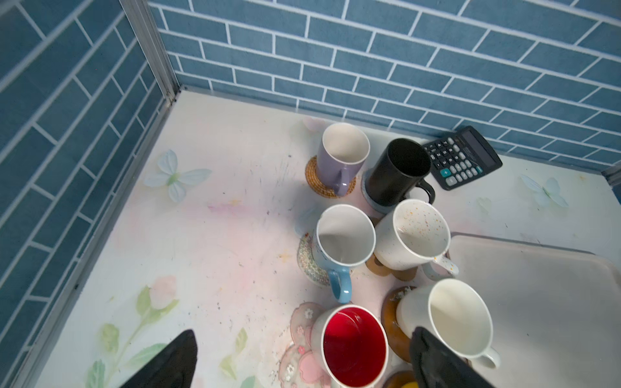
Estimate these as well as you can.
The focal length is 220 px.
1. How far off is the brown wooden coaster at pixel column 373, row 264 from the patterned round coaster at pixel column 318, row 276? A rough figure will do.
10 centimetres.
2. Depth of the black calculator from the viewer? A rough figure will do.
51 centimetres.
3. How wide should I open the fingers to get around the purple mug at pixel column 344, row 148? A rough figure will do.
8 centimetres.
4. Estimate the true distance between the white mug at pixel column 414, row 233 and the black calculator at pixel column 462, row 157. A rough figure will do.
26 centimetres.
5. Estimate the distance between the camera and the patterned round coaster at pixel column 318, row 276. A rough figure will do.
37 centimetres.
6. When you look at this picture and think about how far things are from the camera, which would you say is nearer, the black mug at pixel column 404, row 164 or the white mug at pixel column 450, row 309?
The white mug.
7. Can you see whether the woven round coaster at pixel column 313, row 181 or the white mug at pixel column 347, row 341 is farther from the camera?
The woven round coaster.
